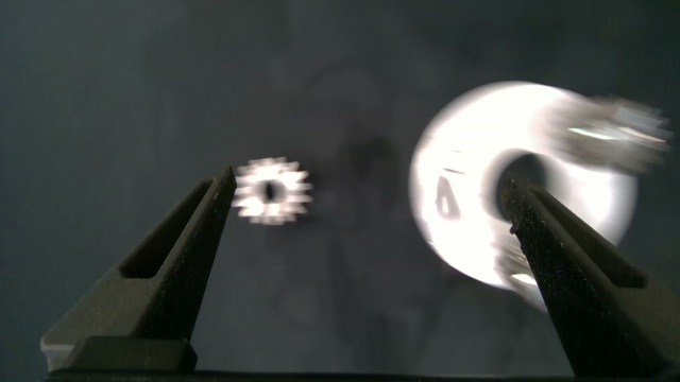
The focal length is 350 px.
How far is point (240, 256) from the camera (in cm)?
24.3
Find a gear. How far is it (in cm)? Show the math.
Location: (270, 196)
Opposite edges: (272, 158), (272, 224)
Apparent size = 224 − 158 = 66 px
Physical size ≈ 4.5 cm
Distance = focal length × physical size ÷ apparent size = 350 × 4.5 ÷ 66 = 23.9 cm
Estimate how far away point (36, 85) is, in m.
0.233
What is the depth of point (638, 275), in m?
0.081
